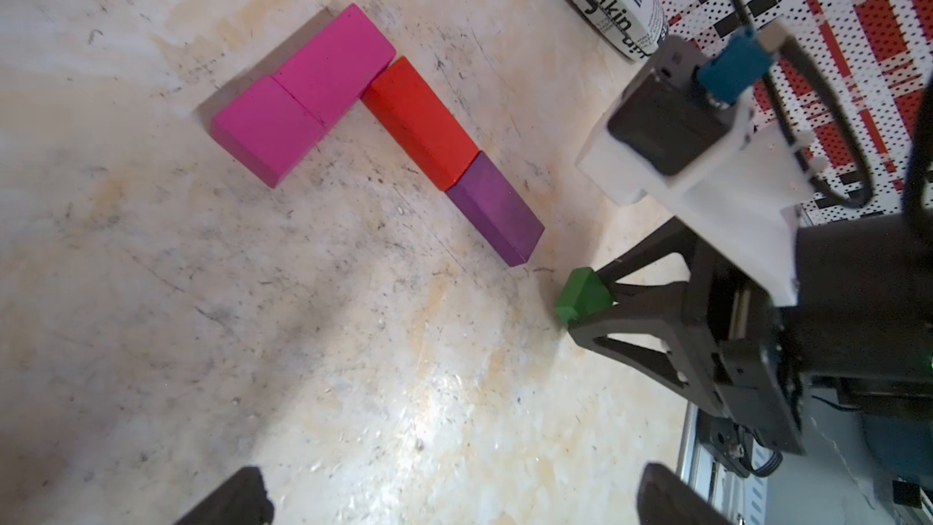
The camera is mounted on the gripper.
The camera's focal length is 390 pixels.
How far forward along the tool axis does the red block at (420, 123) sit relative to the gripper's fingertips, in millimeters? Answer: Approximately 142 millimeters.
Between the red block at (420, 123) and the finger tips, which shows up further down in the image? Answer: The finger tips.
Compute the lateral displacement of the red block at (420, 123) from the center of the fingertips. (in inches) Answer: 0.5 inches left.
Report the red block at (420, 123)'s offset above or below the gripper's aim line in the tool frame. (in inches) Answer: 2.3 inches up.
